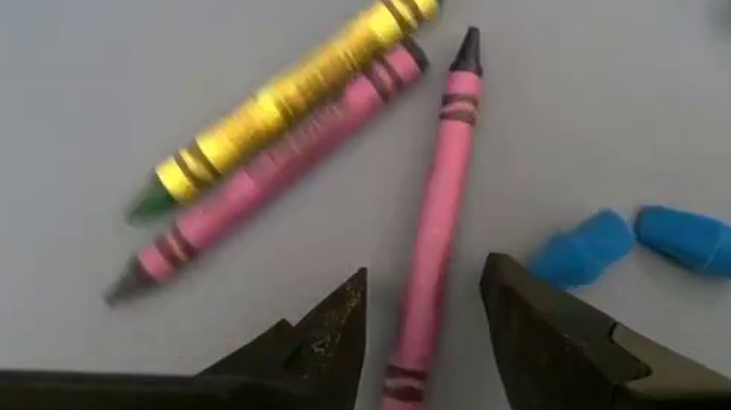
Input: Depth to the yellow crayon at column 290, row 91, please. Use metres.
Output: 0.107 m
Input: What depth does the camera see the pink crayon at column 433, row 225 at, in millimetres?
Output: 101 mm
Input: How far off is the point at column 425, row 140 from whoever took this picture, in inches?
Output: 4.3 in
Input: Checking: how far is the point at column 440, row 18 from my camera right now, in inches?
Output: 4.4 in
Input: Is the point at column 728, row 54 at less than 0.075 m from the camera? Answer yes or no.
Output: No
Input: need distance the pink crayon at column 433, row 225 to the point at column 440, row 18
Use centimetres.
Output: 4.9 cm
